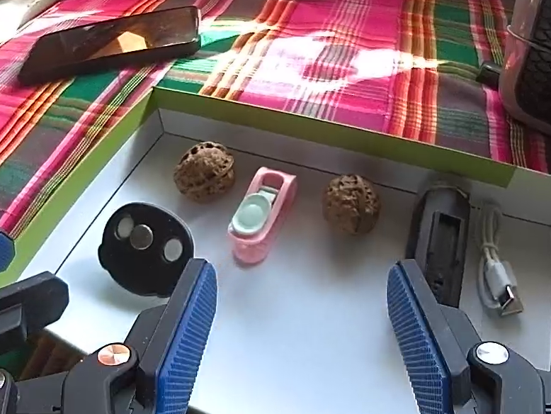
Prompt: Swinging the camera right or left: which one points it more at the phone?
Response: left

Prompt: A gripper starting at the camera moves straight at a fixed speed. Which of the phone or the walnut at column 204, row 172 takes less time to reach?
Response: the walnut

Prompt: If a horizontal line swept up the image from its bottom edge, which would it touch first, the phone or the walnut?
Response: the walnut

